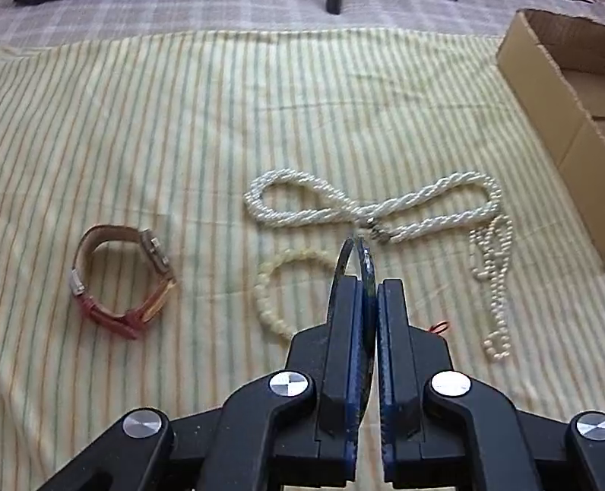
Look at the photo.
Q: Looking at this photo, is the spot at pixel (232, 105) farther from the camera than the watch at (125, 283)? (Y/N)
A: Y
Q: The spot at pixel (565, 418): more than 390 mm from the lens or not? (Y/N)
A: N
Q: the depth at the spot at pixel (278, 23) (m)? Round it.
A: 0.40 m
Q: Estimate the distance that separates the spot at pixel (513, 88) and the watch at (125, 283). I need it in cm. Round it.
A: 35 cm
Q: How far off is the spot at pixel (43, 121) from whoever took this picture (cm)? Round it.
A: 30 cm
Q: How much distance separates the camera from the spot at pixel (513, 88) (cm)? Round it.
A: 38 cm
